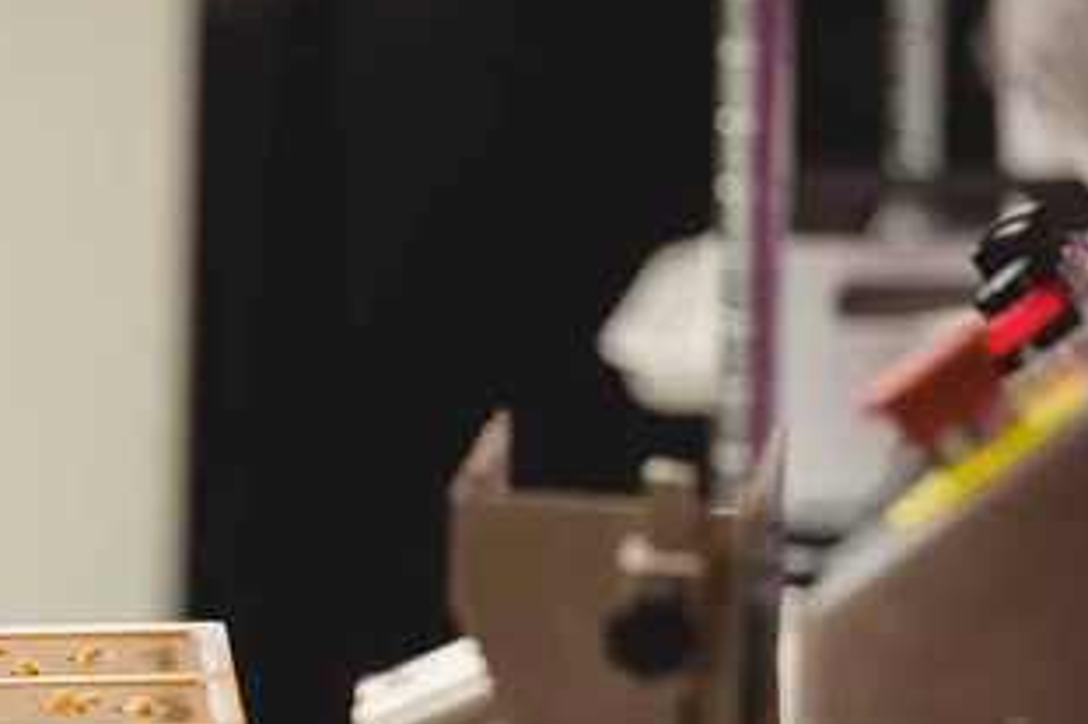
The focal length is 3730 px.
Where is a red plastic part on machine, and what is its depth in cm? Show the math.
Position in the image: (939, 386)
Opposite edges: (886, 417), (991, 355)
Apparent span = √((991 - 886)² + (417 - 355)²) = 122 px
True span ≈ 3.6 cm
Depth = focal length · true span / apparent span = 3730 · 3.6 / 122 = 110.1 cm
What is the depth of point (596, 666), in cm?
109.1
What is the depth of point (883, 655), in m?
1.04
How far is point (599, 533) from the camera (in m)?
1.09
